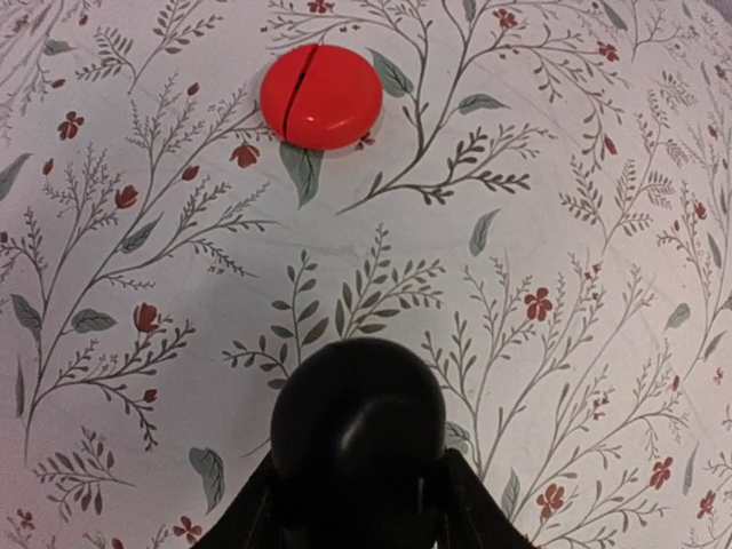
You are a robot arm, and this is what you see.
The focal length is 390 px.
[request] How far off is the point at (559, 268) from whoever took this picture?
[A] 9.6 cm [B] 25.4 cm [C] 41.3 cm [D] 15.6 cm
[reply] D
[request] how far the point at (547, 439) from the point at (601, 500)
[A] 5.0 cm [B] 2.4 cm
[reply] A
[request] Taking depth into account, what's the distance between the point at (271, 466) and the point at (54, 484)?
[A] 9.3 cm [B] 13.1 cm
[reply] B
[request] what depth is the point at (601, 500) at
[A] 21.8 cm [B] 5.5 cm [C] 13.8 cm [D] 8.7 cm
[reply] C
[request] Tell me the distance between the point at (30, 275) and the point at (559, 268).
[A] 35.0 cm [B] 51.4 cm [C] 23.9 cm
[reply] C
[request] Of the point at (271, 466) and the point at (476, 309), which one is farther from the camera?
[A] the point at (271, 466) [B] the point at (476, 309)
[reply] B
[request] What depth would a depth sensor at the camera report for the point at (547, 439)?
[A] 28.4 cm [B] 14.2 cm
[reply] B
